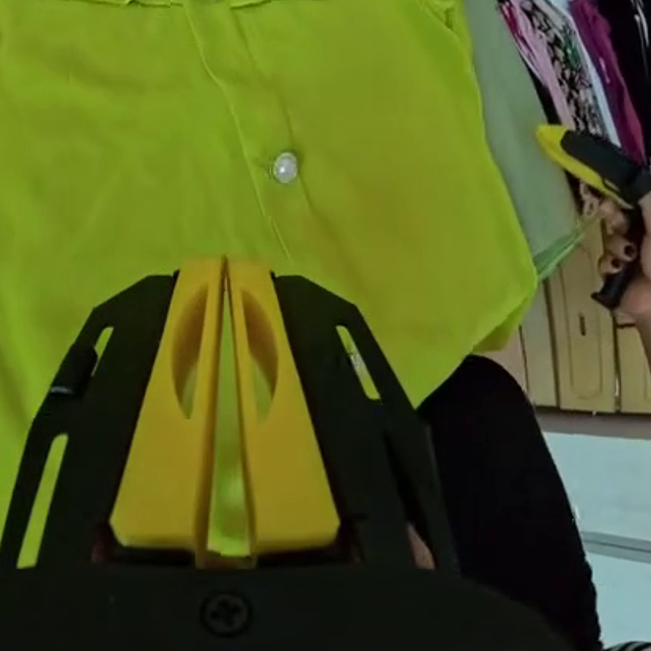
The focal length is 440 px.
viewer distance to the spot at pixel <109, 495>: 63 millimetres.
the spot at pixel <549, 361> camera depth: 1716 millimetres.
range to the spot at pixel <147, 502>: 64 millimetres.
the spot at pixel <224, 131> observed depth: 236 millimetres.
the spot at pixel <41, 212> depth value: 170 millimetres.
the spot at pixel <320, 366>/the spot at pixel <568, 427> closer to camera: The spot at pixel <320, 366>.
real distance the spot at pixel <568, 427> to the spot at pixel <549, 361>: 282 millimetres.
